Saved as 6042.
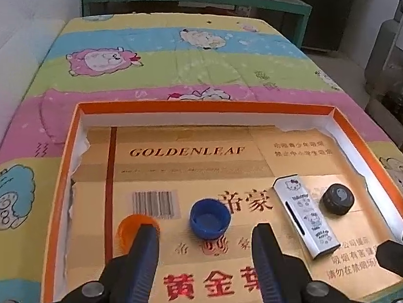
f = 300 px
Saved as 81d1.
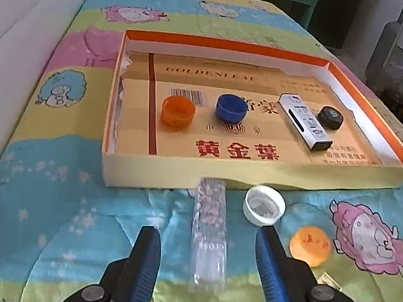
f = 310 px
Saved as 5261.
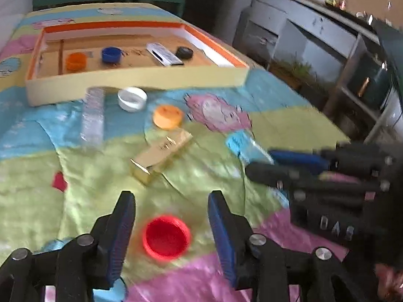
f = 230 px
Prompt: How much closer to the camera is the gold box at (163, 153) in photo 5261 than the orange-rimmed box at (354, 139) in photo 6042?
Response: 133 millimeters

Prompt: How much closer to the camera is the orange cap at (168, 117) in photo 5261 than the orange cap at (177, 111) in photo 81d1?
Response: 51 millimeters

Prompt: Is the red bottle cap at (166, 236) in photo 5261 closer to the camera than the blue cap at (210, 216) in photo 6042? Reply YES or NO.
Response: YES

